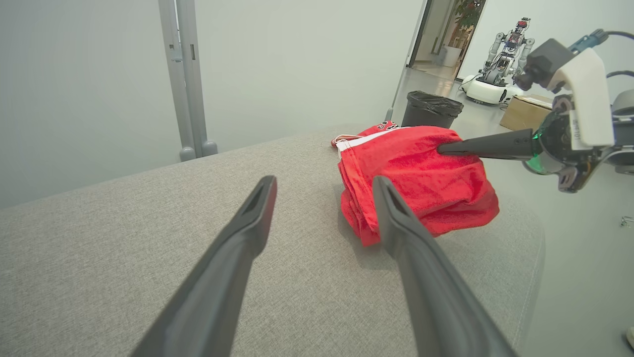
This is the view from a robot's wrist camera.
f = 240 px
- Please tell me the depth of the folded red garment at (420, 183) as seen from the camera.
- 0.240 metres
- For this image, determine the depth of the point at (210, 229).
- 0.275 metres
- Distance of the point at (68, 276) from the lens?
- 0.207 metres
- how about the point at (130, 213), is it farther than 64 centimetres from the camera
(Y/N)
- N
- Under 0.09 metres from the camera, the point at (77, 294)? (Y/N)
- N
